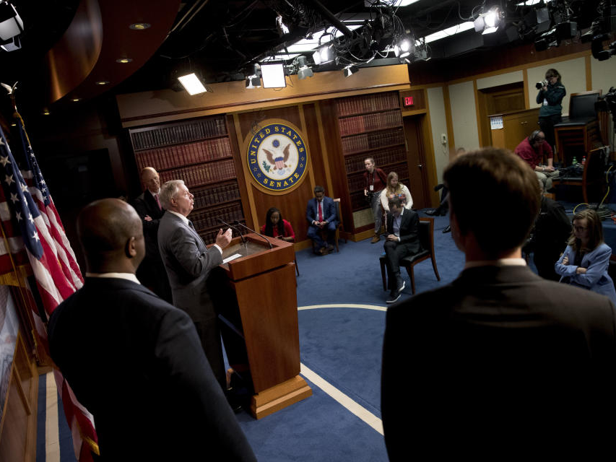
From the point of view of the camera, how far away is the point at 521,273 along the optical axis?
2.78 feet

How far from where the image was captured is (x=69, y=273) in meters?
2.98

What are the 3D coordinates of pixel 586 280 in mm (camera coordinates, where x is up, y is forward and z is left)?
(-366, 3171, -2051)

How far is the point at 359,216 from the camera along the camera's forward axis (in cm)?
820

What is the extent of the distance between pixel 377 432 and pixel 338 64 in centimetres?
578

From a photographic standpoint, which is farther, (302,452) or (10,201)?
(302,452)

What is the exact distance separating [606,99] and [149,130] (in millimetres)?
6152

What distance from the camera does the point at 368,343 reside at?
401 centimetres

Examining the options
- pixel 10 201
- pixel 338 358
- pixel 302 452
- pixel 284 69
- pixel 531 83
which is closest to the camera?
pixel 10 201

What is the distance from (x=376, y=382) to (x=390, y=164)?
579 centimetres

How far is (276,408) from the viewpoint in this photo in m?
3.14

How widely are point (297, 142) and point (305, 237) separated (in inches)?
70.2

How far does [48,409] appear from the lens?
12.3 ft

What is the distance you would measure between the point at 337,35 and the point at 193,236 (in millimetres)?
5586

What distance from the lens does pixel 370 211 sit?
27.2 feet

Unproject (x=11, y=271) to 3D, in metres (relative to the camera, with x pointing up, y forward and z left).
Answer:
(-0.25, 2.62, 1.79)

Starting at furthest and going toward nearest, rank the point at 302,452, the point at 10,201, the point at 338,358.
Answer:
the point at 338,358
the point at 302,452
the point at 10,201

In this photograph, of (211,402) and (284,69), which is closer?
(211,402)

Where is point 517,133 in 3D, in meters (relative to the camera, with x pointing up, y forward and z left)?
(1.82, 8.09, -3.94)

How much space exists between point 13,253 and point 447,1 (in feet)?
20.8

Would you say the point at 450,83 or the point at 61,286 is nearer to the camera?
the point at 61,286

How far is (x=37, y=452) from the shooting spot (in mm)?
3123

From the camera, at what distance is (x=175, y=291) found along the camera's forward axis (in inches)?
113
